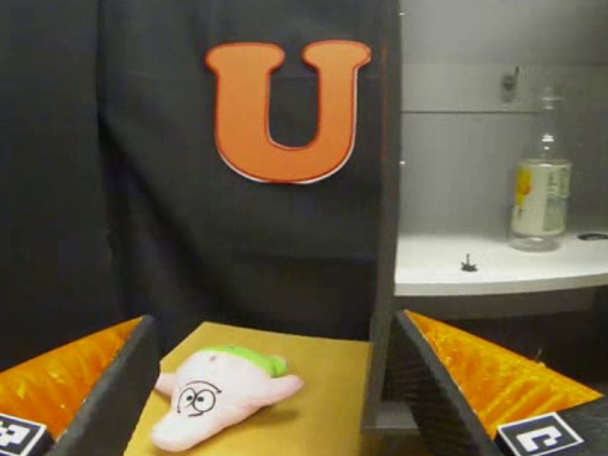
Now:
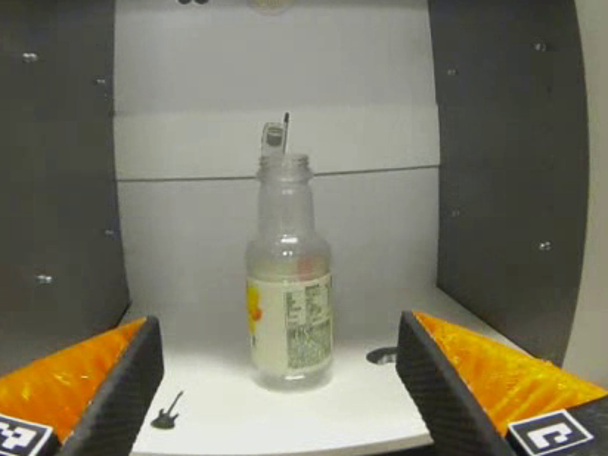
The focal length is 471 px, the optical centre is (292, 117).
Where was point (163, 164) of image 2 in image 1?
[428, 101]
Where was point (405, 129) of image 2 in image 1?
[595, 83]
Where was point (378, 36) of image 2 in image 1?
[577, 14]
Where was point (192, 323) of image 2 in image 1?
[444, 219]
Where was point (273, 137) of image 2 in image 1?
[508, 84]
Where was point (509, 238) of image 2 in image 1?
out of view
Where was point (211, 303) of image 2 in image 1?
[454, 207]
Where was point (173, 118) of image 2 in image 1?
[436, 68]
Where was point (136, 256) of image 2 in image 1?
[403, 169]
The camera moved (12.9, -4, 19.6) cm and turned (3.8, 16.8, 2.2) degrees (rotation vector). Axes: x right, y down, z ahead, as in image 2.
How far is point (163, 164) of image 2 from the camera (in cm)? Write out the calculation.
Same point in image 1: (428, 101)
Lens distortion: too large to triangulate
Estimated depth ≈ 45.3 cm
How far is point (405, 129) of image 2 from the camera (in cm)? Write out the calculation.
Same point in image 1: (595, 83)
Lens distortion: too large to triangulate
Estimated depth ≈ 47.5 cm
